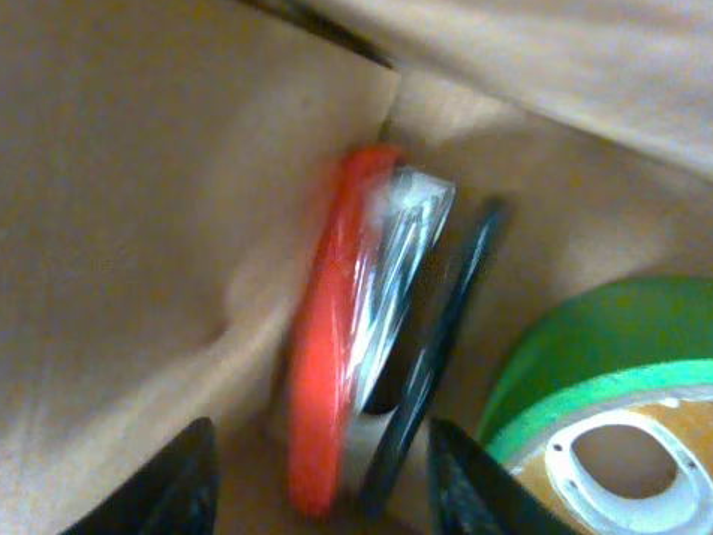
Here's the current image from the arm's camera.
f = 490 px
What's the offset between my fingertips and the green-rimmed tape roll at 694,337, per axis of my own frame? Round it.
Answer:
Roughly 0.06 meters to the right, 0.03 meters up and 0.00 meters back.
